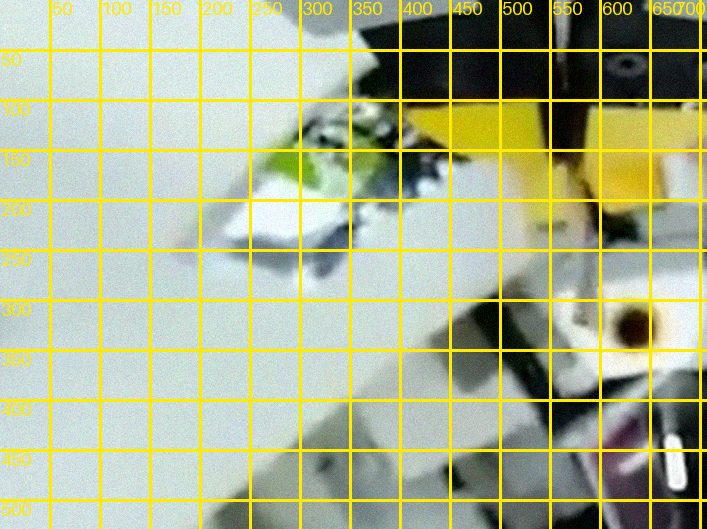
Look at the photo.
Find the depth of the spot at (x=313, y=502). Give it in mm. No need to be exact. The camera is 3556 millimetres from the spot at (x=313, y=502).
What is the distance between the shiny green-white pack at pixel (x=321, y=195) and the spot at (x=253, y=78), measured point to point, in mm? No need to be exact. Somewhere around 98 millimetres.
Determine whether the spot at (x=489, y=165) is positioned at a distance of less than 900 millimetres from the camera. yes
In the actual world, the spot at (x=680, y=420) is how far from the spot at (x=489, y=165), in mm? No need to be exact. Around 4488 millimetres, point to point.
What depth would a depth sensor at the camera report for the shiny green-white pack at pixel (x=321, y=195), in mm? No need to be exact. It's roughly 303 millimetres from the lens.
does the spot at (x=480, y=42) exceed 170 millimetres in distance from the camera no
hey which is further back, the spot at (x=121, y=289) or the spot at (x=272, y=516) It would be the spot at (x=272, y=516).
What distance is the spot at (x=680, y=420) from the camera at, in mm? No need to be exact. The depth is 3908 millimetres.
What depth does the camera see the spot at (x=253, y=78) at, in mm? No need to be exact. About 216 millimetres.
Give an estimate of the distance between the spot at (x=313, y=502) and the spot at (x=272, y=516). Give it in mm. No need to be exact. The distance is about 302 millimetres.
